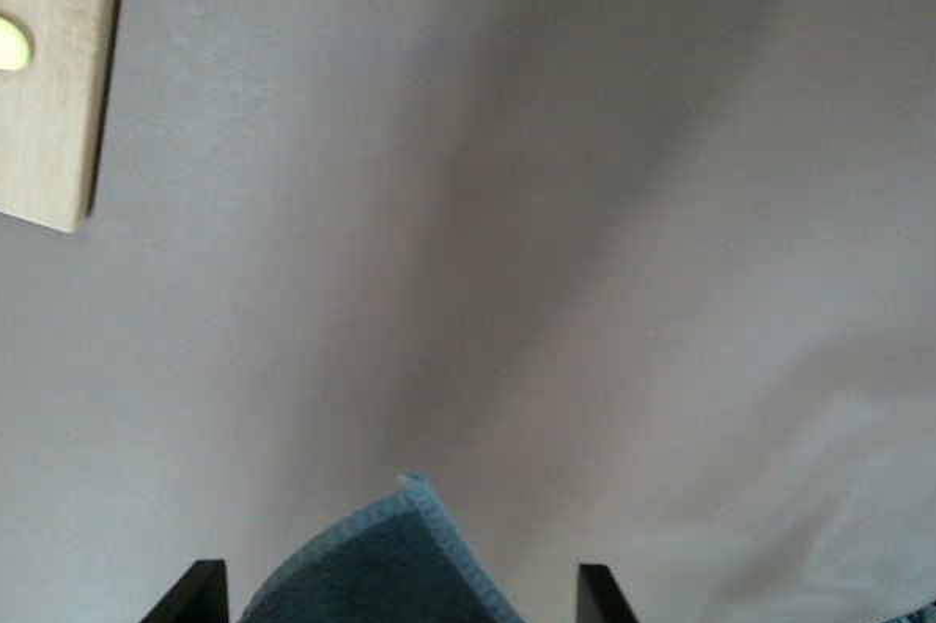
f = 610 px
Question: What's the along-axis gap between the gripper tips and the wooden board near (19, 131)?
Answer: 157 mm more.

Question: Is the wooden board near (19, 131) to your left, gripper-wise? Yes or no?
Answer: yes

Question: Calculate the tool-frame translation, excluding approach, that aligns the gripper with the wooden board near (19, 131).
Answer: Move the gripper 201 mm left and 154 mm up.

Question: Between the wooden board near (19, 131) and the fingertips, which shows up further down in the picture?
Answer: The fingertips are further down in the picture.

